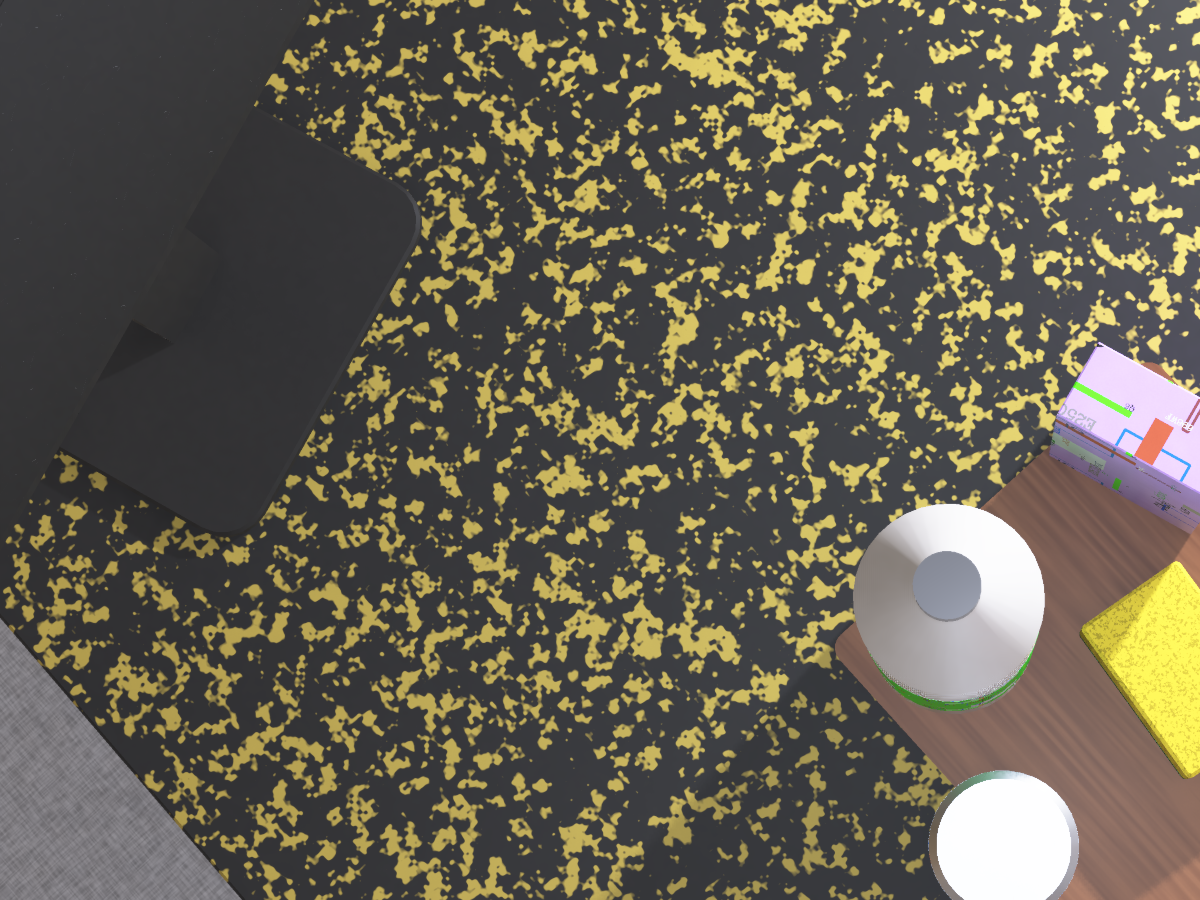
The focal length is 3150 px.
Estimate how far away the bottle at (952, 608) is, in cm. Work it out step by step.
True span ≈ 8.7 cm
Opposite edges: (855, 576), (1036, 637)
Span in the image = √((1036 − 855)² + (637 − 576)²) = 191 px
Depth = focal length × true span ÷ span in the image = 3150 × 8.7 ÷ 191 = 143.5 cm
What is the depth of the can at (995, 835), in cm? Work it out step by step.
True span ≈ 7.3 cm
Opposite edges: (929, 835), (1077, 835)
Span in the image = 1077 − 929 = 148 px
Depth = focal length × true span ÷ span in the image = 3150 × 7.3 ÷ 148 = 155.4 cm
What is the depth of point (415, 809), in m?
1.707
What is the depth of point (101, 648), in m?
1.738
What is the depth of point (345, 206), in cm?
174.2
